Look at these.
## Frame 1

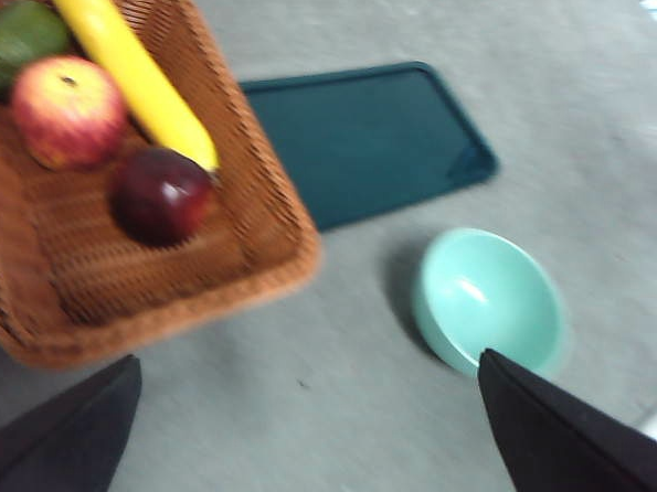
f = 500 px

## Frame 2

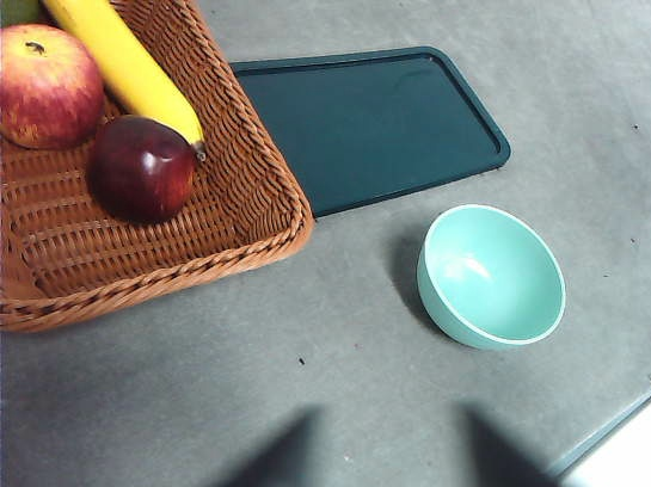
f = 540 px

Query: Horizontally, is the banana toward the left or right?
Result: Left
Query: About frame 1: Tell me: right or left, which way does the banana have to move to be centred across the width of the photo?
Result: Right
